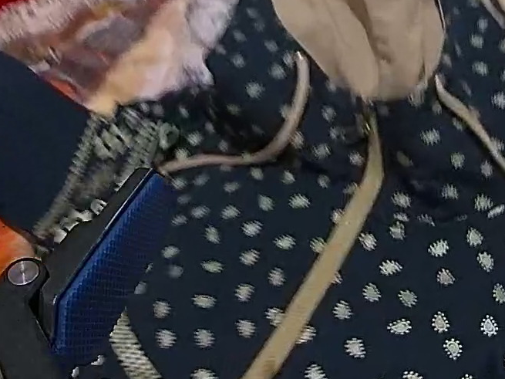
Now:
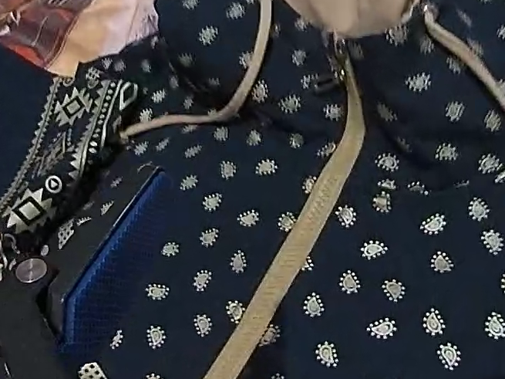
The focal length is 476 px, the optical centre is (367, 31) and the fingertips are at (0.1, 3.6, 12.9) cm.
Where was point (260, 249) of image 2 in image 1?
[295, 267]
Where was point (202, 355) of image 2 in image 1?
[246, 352]
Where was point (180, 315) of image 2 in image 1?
[225, 320]
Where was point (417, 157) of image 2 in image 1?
[428, 196]
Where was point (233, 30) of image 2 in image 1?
[276, 88]
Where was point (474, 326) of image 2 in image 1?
[472, 326]
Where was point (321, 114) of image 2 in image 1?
[345, 160]
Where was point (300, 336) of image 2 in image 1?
[332, 335]
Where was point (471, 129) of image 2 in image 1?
[470, 174]
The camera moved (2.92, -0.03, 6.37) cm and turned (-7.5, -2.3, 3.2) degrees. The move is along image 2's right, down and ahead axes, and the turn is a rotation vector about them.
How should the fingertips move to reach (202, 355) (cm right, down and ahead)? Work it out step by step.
In image 1: (246, 352)
Lens distortion: too large to triangulate
Estimated depth ≈ 17.7 cm
Right of the camera ≈ -7.8 cm
Down from the camera ≈ 15.4 cm
Offset = (right, down, depth) − fingertips = (-7.8, 15.4, 17.7) − (0.1, 3.6, 12.9) = (-7.9, 11.8, 4.8) cm
If I closed now, would that point be between the fingertips? no
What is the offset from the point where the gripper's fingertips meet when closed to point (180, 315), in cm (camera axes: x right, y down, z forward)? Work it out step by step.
In image 1: (225, 320)
Lens distortion: too large to triangulate
Estimated depth ≈ 19.5 cm
Right of the camera ≈ -9.5 cm
Down from the camera ≈ 14.3 cm
Offset = (right, down, depth) − fingertips = (-9.5, 14.3, 19.5) − (0.1, 3.6, 12.9) = (-9.6, 10.7, 6.6) cm
If I closed now, would that point be between the fingertips? no
